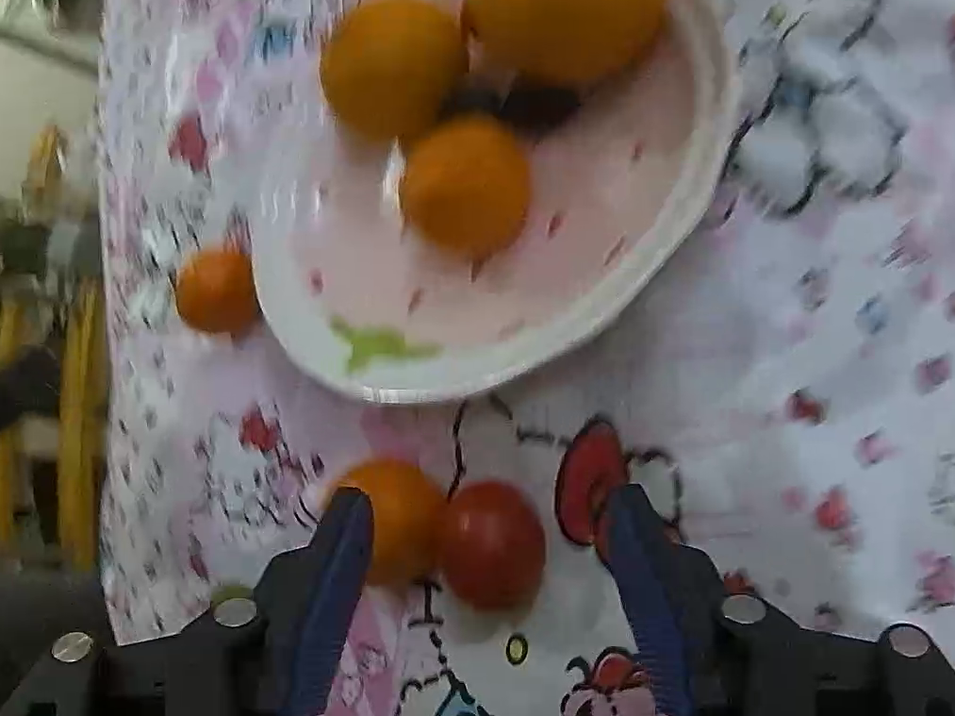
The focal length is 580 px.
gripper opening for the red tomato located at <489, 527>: 30 millimetres
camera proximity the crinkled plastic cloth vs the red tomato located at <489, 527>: the crinkled plastic cloth
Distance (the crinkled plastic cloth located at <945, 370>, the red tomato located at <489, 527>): 128 millimetres
